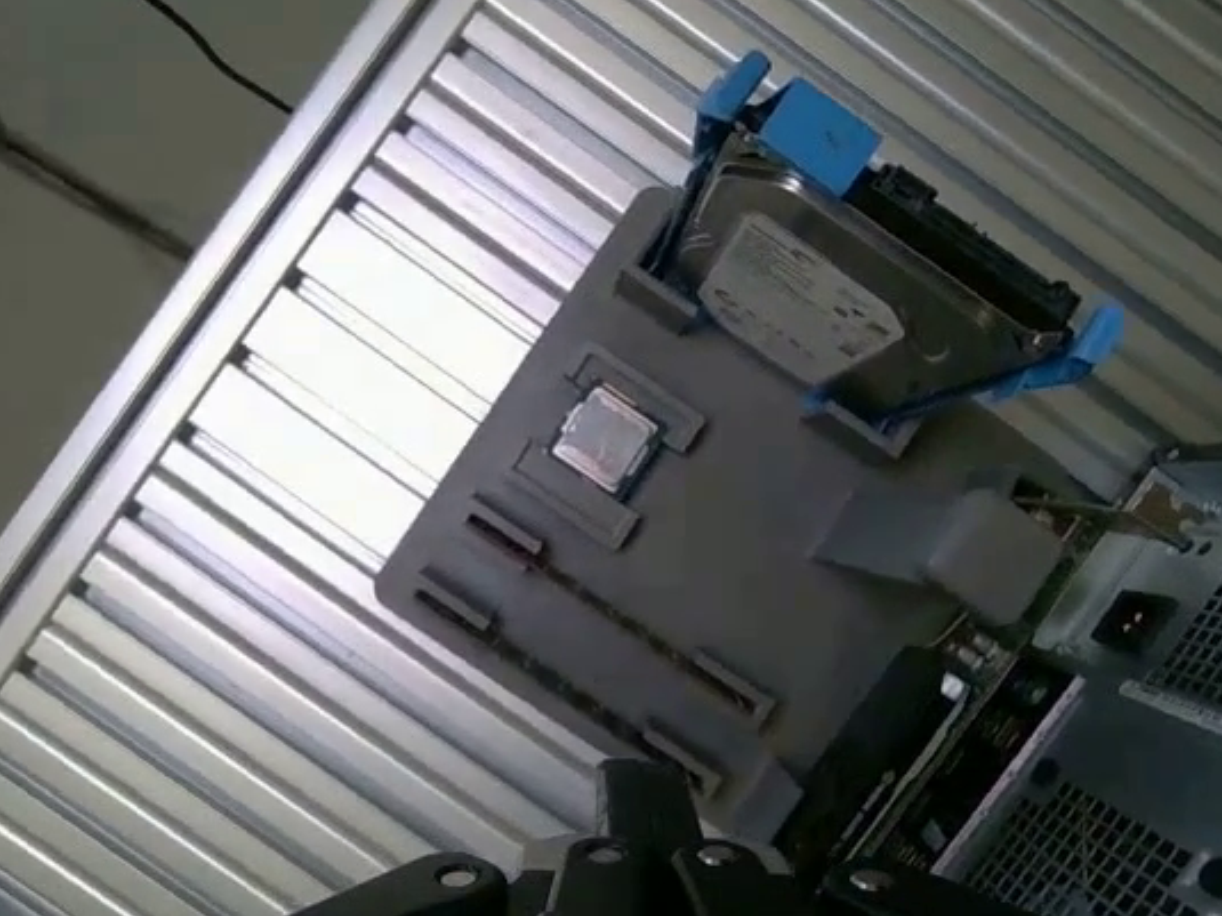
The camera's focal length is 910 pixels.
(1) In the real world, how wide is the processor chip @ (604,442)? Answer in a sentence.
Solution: I'd estimate 35 mm.
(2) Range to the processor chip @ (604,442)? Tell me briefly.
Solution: About 357 mm.
